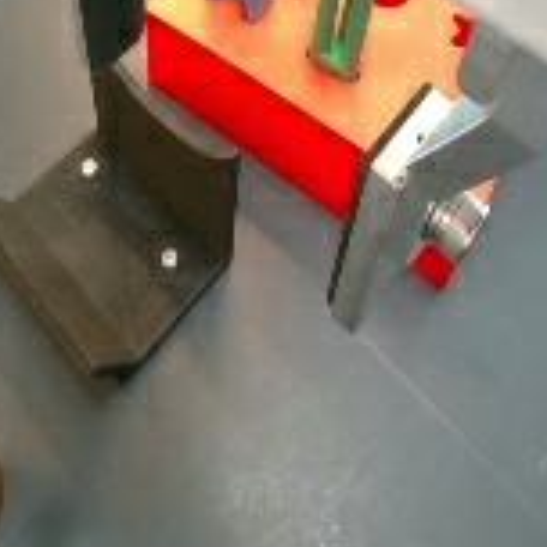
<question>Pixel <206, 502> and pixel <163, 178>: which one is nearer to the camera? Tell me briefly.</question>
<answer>The closer one is pixel <206, 502>.</answer>
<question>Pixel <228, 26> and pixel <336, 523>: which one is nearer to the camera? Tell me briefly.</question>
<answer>The closer one is pixel <336, 523>.</answer>
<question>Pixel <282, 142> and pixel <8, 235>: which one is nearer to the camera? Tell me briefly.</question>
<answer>The closer one is pixel <8, 235>.</answer>
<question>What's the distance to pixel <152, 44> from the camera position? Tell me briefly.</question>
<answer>It's 0.38 m away.</answer>
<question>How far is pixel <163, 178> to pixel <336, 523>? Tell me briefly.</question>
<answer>About 0.18 m, straight-line.</answer>
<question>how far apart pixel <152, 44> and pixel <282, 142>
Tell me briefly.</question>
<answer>Close to 0.10 m.</answer>
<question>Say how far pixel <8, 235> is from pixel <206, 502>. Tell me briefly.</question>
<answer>Looks like 0.15 m.</answer>
